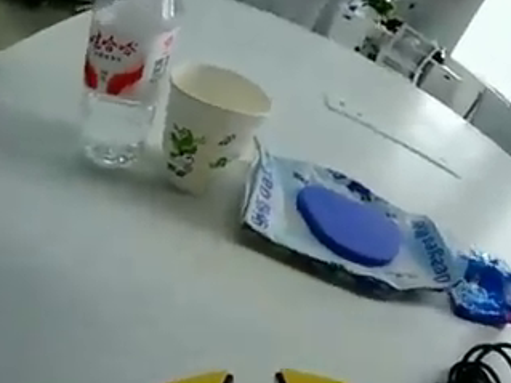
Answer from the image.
The paper cup is at a depth of 20 cm.
The true width of the paper cup is 6 cm.
